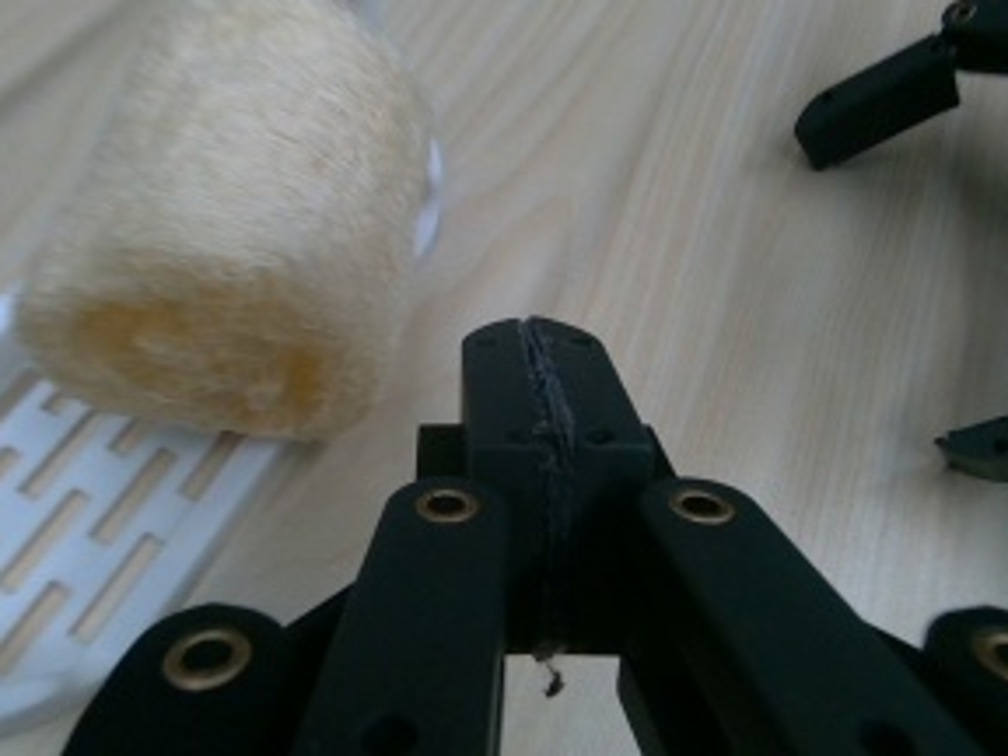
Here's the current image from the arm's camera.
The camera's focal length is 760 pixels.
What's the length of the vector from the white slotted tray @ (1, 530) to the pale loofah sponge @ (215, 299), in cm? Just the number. 7.4
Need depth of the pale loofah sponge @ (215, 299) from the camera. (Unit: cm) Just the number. 11.9
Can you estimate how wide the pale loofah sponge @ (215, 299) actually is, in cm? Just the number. 5.8
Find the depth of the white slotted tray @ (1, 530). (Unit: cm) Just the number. 14.8
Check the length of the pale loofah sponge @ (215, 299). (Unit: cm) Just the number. 8.3
